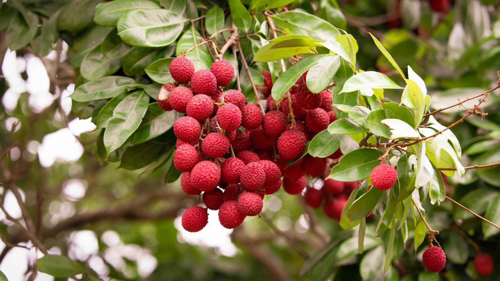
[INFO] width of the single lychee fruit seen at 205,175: 3.2 cm
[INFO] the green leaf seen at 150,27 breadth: 4.5 cm
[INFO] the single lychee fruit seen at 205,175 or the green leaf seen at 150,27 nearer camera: The single lychee fruit
